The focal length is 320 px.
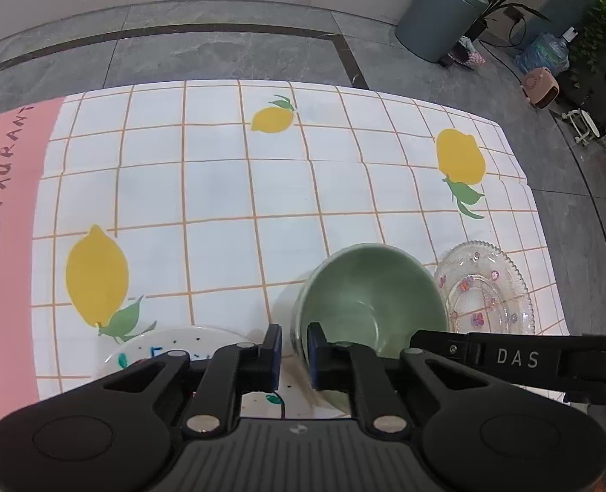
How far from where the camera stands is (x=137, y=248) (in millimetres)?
193

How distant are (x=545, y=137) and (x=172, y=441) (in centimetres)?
196.6

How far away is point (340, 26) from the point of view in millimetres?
1030

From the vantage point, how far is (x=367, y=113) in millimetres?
294

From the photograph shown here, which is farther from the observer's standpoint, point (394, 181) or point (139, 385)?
point (394, 181)

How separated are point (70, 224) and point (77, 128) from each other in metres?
0.09

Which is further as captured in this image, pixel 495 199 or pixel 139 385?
pixel 495 199

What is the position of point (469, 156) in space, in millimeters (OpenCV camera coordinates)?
(193, -104, 323)

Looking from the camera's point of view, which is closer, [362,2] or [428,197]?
[428,197]

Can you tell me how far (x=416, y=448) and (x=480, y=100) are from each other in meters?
1.52

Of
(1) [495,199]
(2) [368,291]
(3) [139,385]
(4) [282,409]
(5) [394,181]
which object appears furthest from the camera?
(1) [495,199]

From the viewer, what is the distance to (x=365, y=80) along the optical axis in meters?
0.94

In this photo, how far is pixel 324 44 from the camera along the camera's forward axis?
3.128ft

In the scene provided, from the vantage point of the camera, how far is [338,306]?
20.2 cm

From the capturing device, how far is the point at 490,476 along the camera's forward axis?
3.7cm

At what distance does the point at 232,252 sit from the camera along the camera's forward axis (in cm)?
21.2

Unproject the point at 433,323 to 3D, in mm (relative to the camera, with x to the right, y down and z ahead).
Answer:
(84, 49, 187)

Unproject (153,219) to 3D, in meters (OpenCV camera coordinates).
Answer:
(-0.103, -0.019, 0.202)

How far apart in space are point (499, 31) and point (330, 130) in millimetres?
2131

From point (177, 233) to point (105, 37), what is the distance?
1027 millimetres

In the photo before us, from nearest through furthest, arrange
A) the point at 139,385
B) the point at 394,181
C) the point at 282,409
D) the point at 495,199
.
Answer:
the point at 139,385, the point at 282,409, the point at 394,181, the point at 495,199

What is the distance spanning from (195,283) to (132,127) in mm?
141

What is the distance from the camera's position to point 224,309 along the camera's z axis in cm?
19.8
